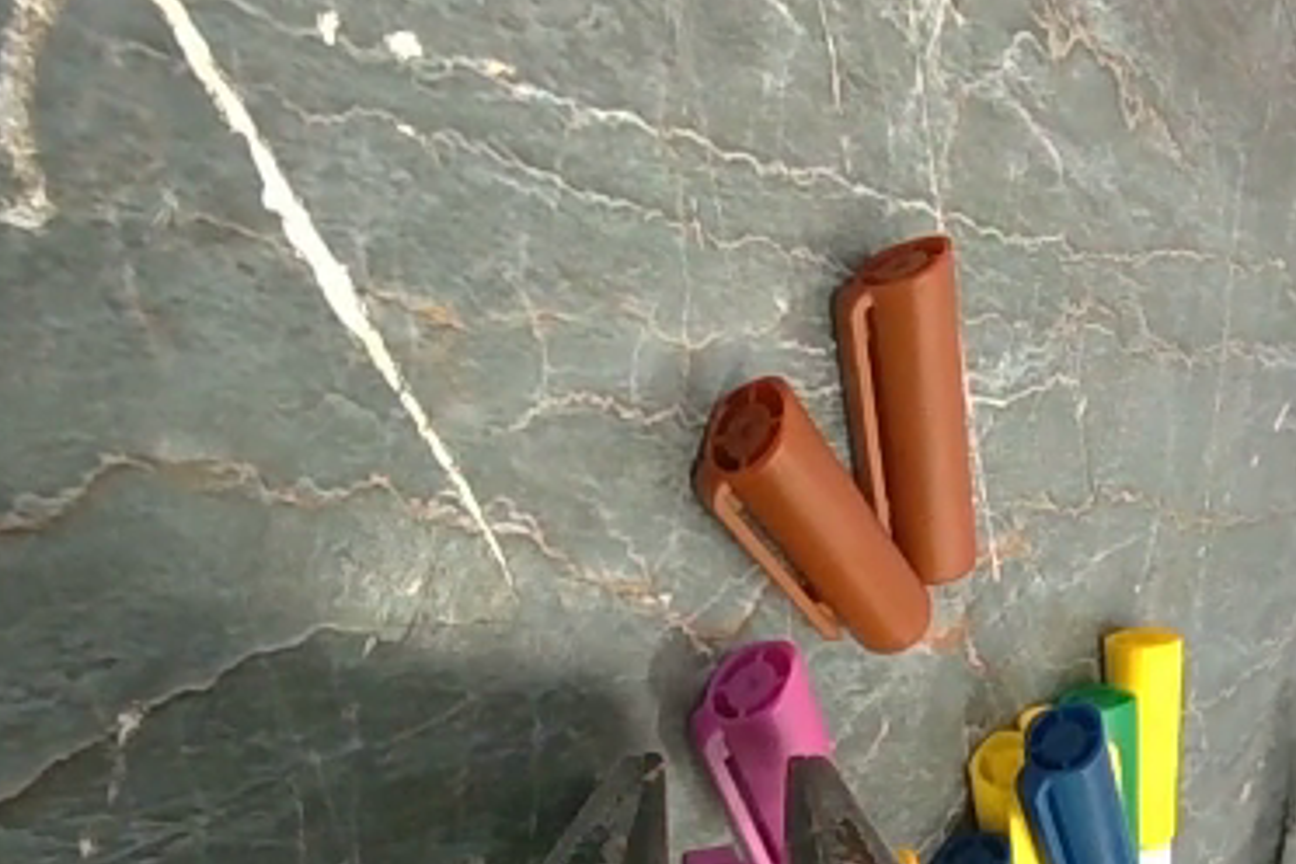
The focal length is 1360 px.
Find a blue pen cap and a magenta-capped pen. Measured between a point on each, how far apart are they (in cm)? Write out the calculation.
Blue pen cap: pixel (1067, 789), depth ≈ 18.5 cm
Magenta-capped pen: pixel (761, 719), depth ≈ 14.8 cm
Gap across the image ≈ 4.4 cm
Depth gap = 18.5 − 14.8 = 3.7 cm
Total distance = √(gap across the image² + depth gap²) = √(4.4² + 3.7²) = 5.7 cm
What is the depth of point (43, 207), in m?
0.10
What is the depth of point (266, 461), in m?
0.11
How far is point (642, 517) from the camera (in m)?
0.14
